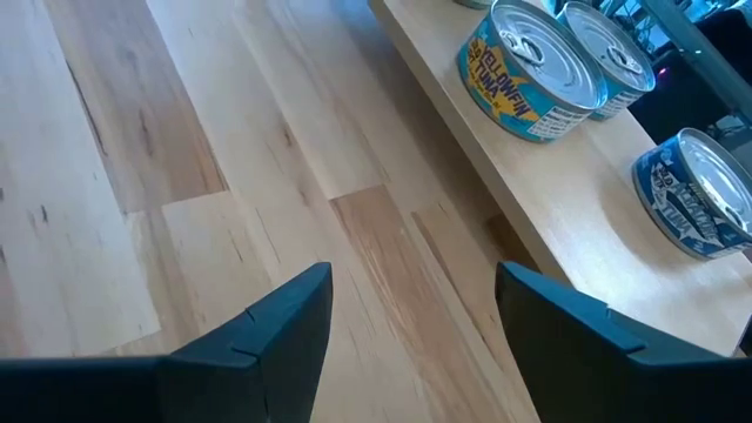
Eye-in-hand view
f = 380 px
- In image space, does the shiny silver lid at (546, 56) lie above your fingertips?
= yes
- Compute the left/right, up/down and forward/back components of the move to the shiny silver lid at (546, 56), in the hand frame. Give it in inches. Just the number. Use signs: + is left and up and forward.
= [-3.2, 2.5, 5.4]
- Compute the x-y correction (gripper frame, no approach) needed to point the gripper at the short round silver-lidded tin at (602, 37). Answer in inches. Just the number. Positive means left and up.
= [-5.9, 3.1]
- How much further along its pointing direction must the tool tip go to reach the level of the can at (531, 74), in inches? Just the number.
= 4.3
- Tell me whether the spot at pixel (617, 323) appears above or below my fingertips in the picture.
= below
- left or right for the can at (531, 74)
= right
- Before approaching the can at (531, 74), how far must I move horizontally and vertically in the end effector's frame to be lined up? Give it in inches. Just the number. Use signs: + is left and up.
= [-2.5, 2.1]
